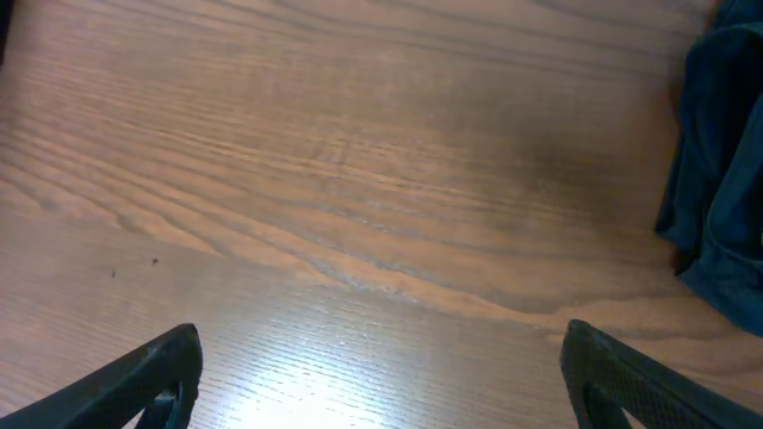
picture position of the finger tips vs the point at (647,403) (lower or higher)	higher
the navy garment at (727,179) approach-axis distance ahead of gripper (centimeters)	14.7
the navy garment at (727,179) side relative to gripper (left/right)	right
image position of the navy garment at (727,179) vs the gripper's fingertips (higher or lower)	higher
